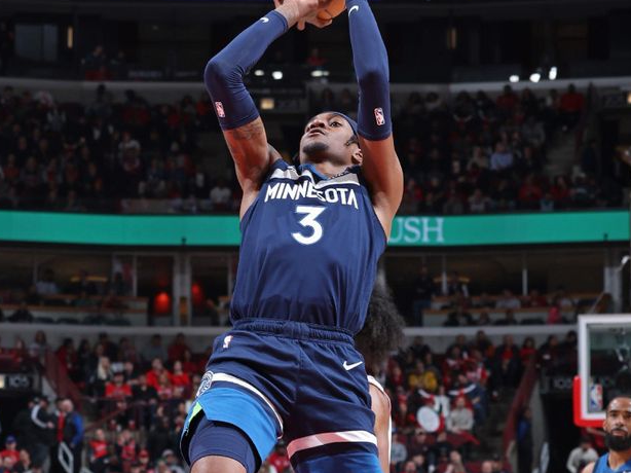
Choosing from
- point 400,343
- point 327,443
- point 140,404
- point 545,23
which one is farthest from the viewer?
point 545,23

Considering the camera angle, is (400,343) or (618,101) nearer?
(400,343)

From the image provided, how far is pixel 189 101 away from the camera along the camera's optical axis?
3420cm

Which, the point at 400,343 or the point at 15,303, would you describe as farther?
the point at 15,303

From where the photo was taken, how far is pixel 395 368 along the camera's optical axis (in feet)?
85.4

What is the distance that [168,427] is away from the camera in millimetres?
23506

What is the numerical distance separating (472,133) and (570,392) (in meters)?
8.63

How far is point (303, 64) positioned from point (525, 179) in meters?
6.42

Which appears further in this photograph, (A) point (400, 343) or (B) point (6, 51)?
(B) point (6, 51)

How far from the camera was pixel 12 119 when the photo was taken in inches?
1290

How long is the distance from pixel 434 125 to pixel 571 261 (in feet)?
15.4

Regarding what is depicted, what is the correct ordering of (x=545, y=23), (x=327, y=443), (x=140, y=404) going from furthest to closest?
(x=545, y=23) > (x=140, y=404) > (x=327, y=443)

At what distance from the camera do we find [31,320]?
3016 centimetres

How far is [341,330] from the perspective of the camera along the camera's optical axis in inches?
213

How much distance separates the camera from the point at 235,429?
5.07m

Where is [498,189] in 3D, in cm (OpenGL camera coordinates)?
(421, 107, -3256)

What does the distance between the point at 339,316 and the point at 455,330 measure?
83.8 ft

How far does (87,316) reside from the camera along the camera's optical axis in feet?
100

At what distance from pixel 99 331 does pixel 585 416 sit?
15.2 m

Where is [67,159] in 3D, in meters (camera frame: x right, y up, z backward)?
(-5.70, 1.76, -32.51)

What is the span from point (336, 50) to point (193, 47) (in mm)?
3767

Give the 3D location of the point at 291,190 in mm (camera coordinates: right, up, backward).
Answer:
(-97, 183, -5680)

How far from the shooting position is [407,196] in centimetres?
3247
